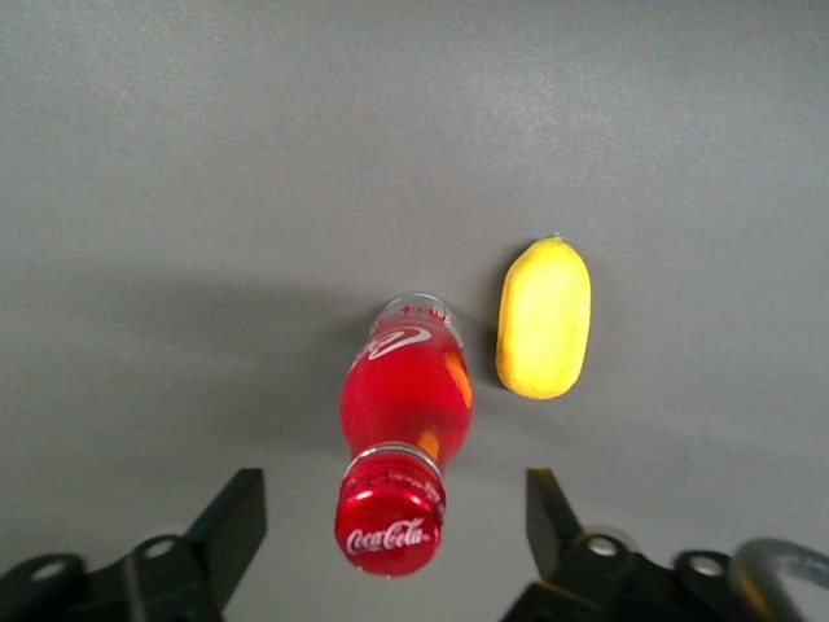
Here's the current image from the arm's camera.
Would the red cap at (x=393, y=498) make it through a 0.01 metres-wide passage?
no
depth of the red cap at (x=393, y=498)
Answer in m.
0.116
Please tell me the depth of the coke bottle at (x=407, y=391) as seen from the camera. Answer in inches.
6.4
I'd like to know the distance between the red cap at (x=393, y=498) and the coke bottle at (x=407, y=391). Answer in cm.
5.0
